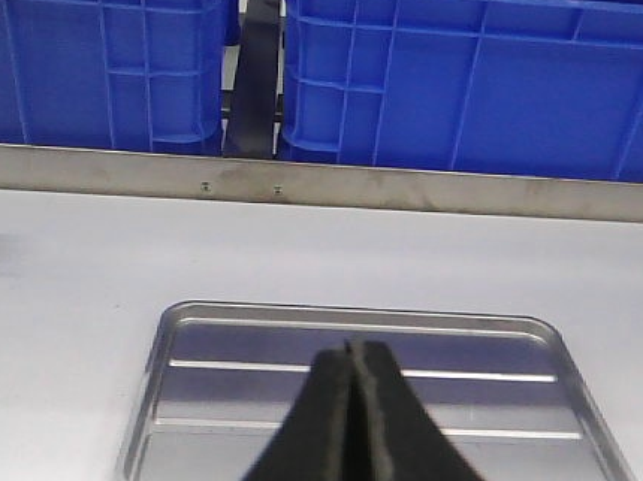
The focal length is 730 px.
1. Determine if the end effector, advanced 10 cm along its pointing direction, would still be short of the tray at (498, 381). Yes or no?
Yes.
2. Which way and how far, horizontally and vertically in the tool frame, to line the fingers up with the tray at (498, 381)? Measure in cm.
8 to the right; 17 down
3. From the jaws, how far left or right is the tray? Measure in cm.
8 to the right
